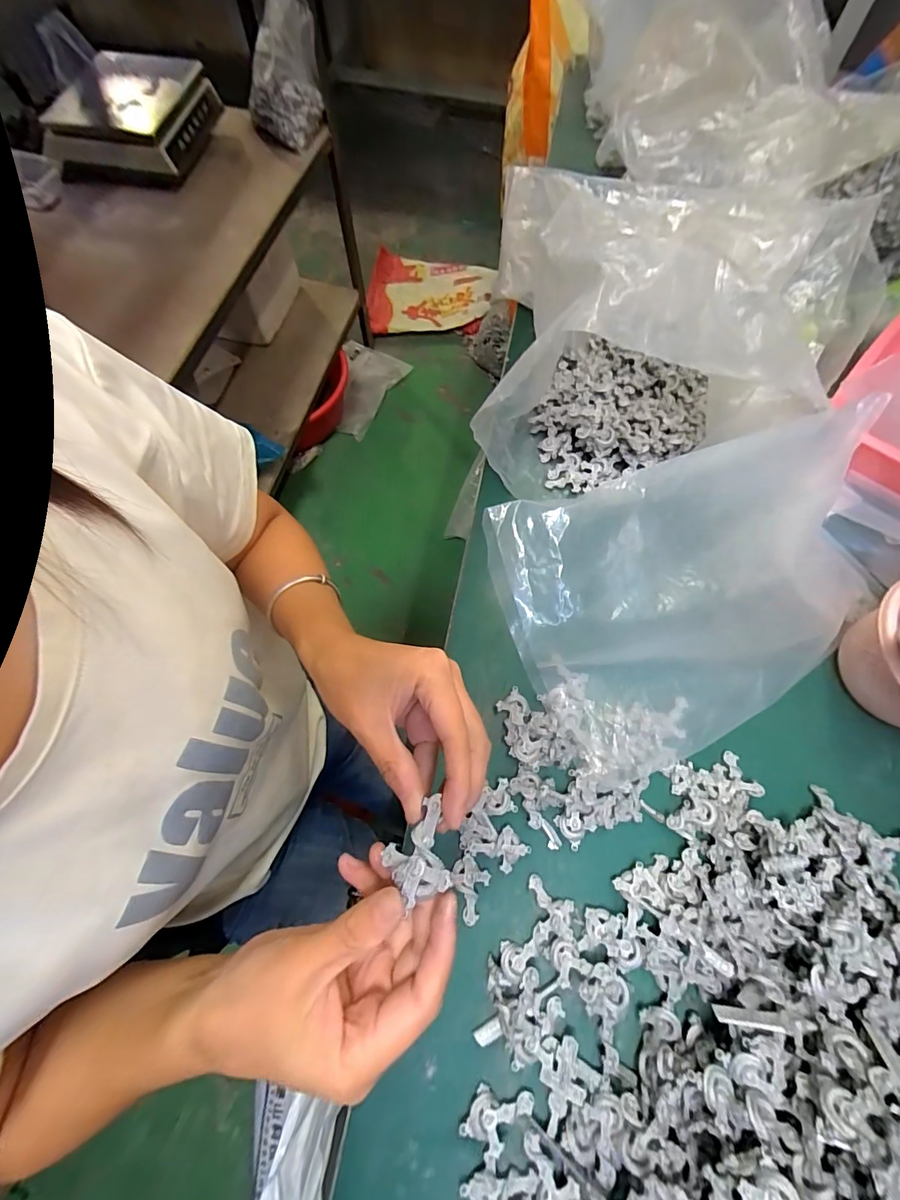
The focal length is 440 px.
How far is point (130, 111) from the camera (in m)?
0.899
